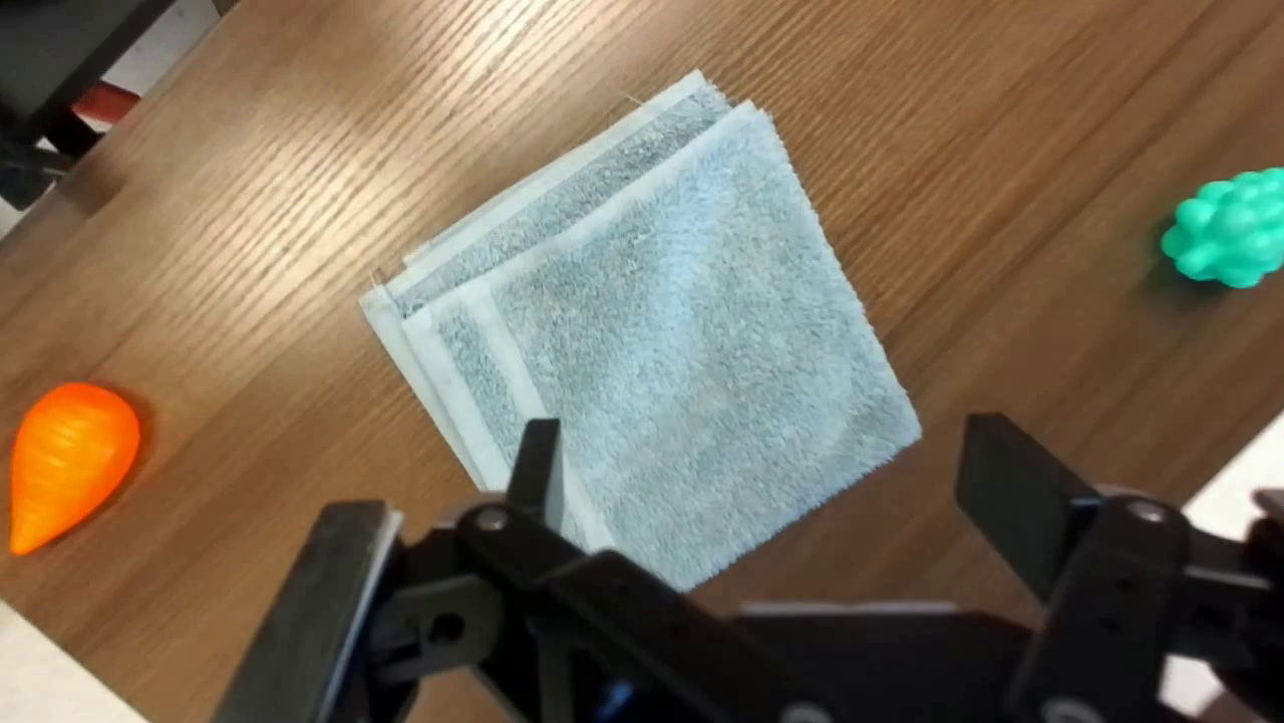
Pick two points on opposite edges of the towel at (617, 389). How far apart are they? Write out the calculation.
Actual span ~ 18.5 cm
Opposite edges: (470, 462), (844, 277)
Span in pixels = sqrt((844 - 470)**2 + (462 - 277)**2) = 417 px
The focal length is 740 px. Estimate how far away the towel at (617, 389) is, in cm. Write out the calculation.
Distance from the camera = focal length * actual span / span in pixels = 740 * 18.5 / 417 = 32.8 cm
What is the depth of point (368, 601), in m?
0.094
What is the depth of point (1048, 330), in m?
0.337
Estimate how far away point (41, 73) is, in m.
0.296
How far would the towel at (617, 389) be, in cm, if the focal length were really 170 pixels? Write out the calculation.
Distance from the camera = focal length * actual span / span in pixels = 170 * 18.5 / 417 = 7.5 cm
